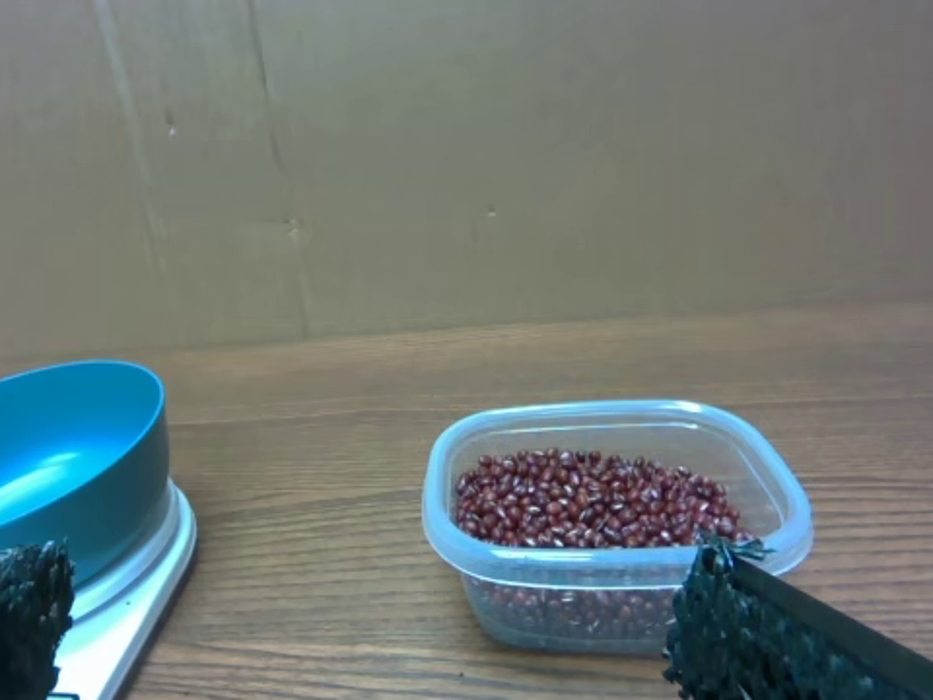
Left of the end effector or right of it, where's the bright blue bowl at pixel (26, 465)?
Left for the bright blue bowl at pixel (26, 465).
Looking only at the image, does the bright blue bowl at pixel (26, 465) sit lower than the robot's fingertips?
No.
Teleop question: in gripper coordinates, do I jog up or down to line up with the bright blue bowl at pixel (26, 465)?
It's down in the gripper's frame.
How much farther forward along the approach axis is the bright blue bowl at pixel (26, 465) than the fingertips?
The bright blue bowl at pixel (26, 465): 25.7 cm.
